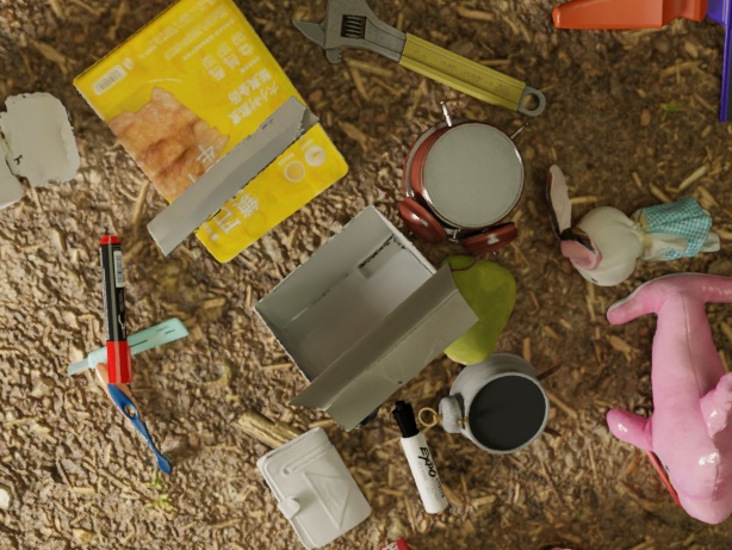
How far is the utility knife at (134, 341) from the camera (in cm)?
110.4
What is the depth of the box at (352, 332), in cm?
94.9
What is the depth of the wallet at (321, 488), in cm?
114.9
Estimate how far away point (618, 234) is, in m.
1.066
